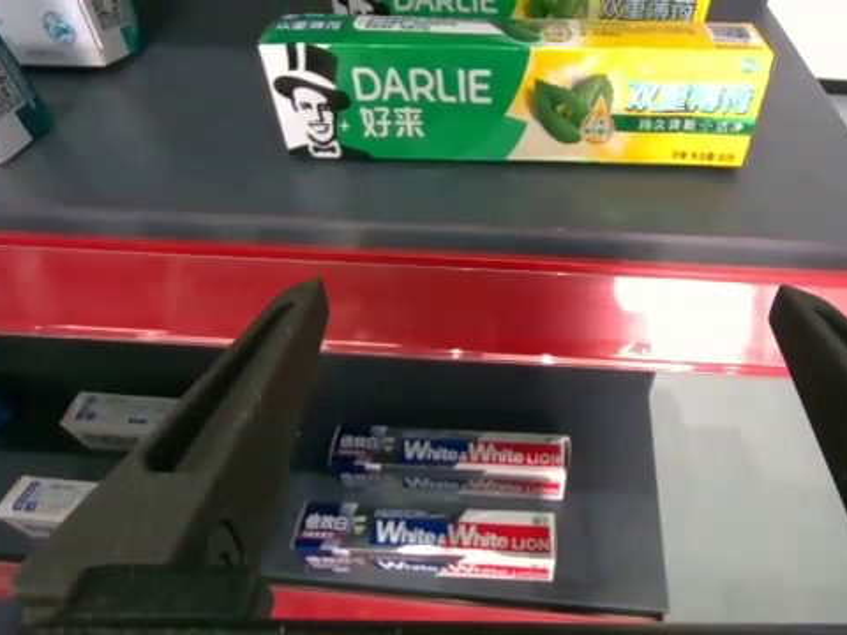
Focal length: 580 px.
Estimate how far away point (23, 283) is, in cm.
21.6
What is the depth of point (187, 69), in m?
0.29
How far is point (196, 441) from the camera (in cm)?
8.1
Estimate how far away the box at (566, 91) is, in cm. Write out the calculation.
True size ≈ 18.2 cm
Endpoints: (270, 86), (760, 95)
Size in pixels = sqrt((760 - 270)^2 + (95 - 86)^2) = 490 px
Distance from the camera = focal length * true size / size in pixels = 580 * 18.2 / 490 = 21.5 cm
